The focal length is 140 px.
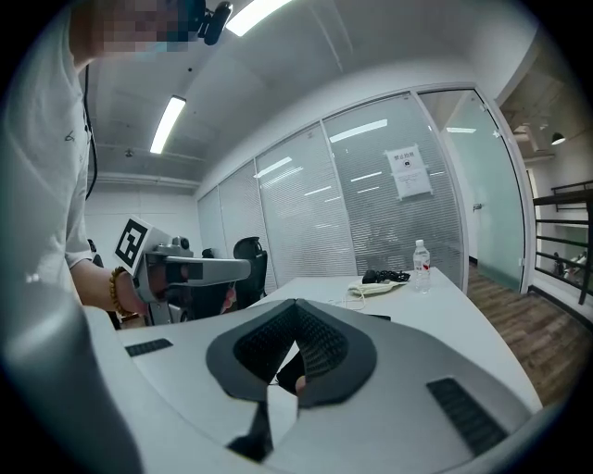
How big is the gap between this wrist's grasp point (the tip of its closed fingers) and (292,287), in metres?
0.862

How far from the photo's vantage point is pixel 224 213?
2.391m

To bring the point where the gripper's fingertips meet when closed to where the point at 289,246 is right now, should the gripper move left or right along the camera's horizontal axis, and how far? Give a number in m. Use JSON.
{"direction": "left", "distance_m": 0.087}

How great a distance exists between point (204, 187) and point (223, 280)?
3537 millimetres

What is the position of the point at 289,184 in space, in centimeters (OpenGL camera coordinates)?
(-9.3, 59.8, -165.8)

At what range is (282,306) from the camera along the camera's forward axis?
3.78 inches

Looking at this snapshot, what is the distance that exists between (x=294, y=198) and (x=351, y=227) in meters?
0.741

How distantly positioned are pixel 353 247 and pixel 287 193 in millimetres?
985

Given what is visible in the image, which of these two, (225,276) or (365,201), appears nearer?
(225,276)

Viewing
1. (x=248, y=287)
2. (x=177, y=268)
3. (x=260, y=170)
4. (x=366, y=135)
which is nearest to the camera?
(x=177, y=268)

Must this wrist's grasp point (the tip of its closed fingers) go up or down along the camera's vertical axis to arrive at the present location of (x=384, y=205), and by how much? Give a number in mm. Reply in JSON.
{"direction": "up", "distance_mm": 318}

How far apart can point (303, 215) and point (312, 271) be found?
666 millimetres

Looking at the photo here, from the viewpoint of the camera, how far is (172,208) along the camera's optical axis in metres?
2.566

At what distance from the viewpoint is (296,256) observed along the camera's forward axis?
1693 mm

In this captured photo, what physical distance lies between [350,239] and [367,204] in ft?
1.250

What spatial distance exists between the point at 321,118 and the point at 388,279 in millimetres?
1741

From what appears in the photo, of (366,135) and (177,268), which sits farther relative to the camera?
(366,135)

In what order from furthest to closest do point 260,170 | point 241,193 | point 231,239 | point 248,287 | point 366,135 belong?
point 231,239, point 241,193, point 260,170, point 366,135, point 248,287

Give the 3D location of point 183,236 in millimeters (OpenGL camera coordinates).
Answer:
(-2585, -68, -2695)

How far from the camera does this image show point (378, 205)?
119.4 centimetres

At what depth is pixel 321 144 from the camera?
1.404 meters

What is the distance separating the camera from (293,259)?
171.8cm

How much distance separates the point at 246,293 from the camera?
3.323 feet

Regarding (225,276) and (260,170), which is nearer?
(225,276)

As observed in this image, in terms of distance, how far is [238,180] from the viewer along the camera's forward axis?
84.27 inches

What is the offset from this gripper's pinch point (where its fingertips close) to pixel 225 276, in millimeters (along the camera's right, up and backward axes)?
(-75, 4, -40)

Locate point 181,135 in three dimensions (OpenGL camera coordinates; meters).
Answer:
(-2.372, 2.008, -2.017)
